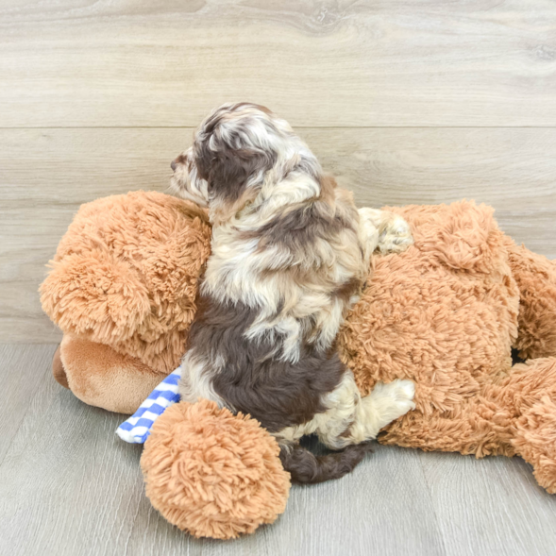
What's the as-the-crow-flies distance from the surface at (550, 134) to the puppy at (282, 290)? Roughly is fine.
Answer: roughly 30 cm
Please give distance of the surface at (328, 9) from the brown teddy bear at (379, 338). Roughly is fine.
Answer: roughly 28 cm
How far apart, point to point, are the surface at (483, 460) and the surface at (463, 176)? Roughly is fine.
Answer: roughly 25 cm
